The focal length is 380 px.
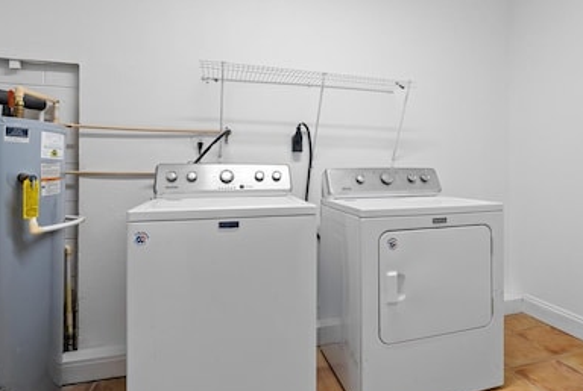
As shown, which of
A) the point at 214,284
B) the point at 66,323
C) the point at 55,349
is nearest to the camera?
the point at 214,284

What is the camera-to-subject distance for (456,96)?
2554 mm

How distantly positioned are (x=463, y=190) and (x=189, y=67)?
6.40ft

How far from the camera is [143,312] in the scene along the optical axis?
1434 mm

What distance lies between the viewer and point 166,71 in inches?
86.9

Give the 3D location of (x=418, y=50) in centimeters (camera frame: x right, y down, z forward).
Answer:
(87, -99, 248)

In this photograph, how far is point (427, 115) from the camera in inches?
99.0

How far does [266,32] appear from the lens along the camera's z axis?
228cm

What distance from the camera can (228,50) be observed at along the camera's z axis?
2250 millimetres

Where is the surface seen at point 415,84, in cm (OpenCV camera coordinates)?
(85, -76, 249)

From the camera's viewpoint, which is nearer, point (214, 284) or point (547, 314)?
point (214, 284)

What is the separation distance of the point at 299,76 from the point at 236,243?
4.16 feet

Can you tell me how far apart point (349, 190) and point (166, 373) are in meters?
1.27

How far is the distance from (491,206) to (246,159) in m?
1.35

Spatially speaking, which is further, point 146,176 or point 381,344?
point 146,176

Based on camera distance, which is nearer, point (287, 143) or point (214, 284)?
point (214, 284)

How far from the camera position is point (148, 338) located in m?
1.45

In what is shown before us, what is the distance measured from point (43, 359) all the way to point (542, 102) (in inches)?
120

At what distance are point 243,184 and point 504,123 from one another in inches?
77.5

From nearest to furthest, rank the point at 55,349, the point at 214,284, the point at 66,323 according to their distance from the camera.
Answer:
the point at 214,284, the point at 55,349, the point at 66,323

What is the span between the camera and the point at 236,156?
7.49 feet

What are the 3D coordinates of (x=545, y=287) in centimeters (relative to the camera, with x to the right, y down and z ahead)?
(173, 62, 241)

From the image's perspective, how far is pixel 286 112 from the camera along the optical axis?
7.66 feet
